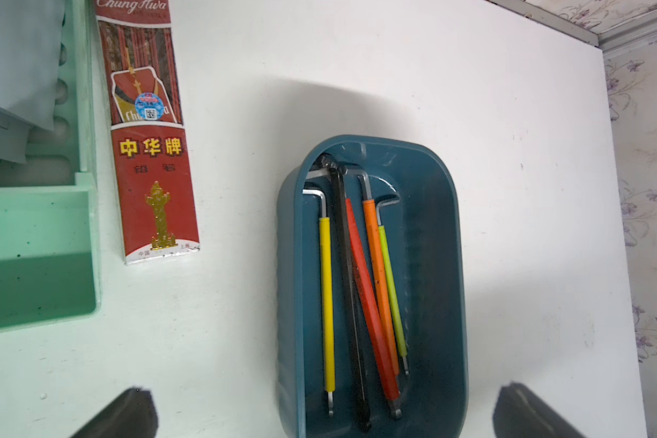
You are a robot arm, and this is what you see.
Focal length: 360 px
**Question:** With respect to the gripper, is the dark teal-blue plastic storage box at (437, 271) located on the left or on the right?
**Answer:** right

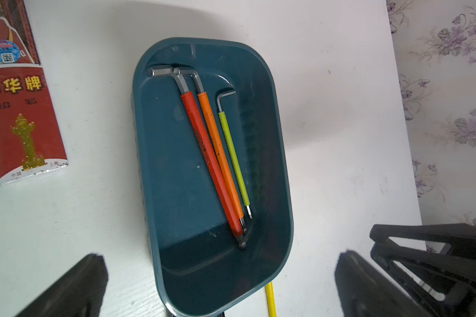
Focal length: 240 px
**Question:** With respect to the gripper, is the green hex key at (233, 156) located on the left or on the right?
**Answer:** right

